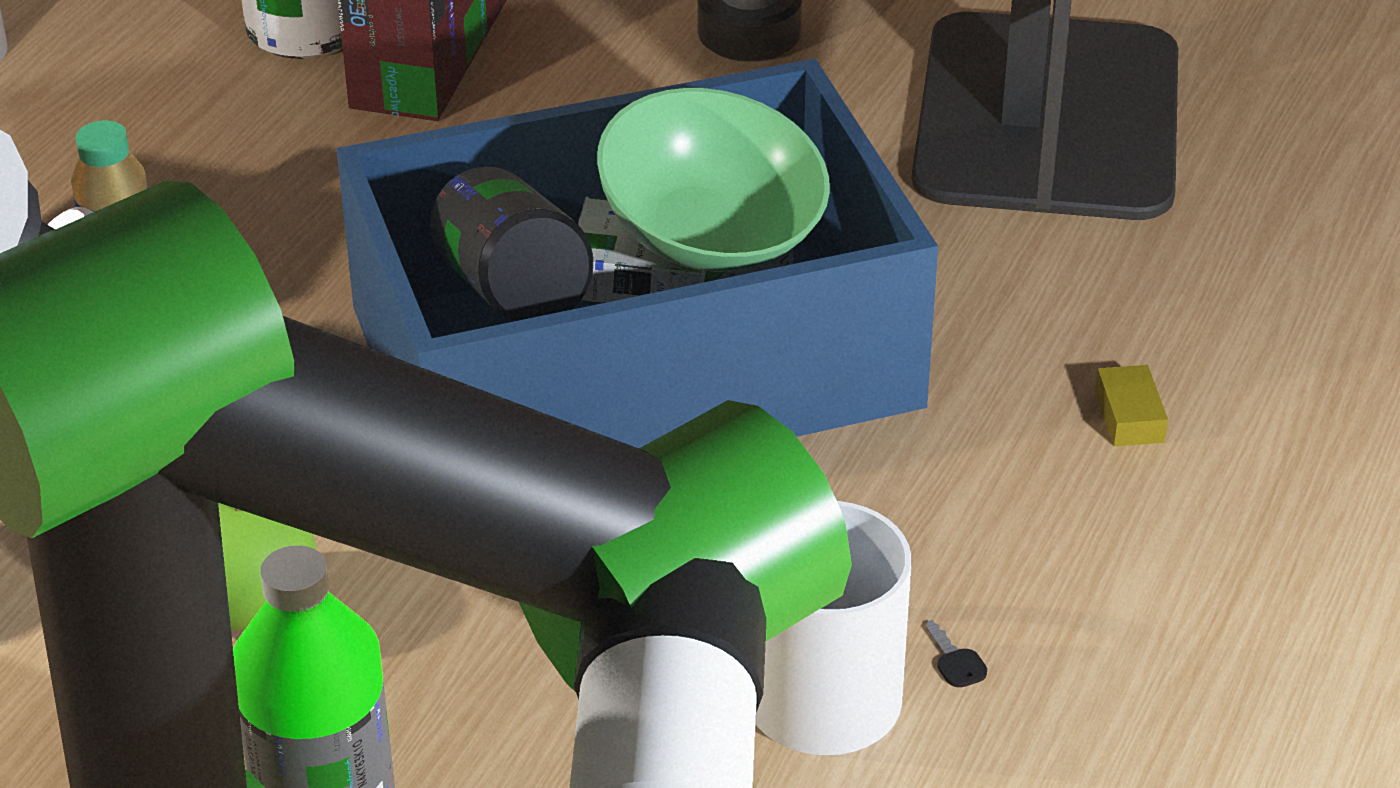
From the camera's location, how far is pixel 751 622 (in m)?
1.048

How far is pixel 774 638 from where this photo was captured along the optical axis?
1.381 meters

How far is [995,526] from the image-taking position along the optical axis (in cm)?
155.1

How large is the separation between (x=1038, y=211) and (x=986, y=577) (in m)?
0.340

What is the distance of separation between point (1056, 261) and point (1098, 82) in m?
0.191

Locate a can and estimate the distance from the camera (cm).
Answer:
(511, 244), 151.8 cm

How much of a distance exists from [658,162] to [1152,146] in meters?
0.373

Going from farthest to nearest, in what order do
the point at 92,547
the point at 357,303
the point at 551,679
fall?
1. the point at 357,303
2. the point at 551,679
3. the point at 92,547

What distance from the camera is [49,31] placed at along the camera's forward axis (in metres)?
1.939

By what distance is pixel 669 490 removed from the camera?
1.062m

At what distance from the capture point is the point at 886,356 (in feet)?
5.224

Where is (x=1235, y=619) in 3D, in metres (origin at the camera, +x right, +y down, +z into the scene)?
(0.290, 0.122, 1.495)

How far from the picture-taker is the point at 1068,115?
184.1 cm

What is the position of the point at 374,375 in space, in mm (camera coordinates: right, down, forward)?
(-118, -7, 999)

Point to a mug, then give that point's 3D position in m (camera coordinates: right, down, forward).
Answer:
(844, 651), at (0.072, 0.128, 1.372)

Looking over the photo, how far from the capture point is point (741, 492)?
1.068 m

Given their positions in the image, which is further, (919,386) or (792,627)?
(919,386)

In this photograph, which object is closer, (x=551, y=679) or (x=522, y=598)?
(x=522, y=598)

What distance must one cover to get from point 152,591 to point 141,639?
2.5 cm
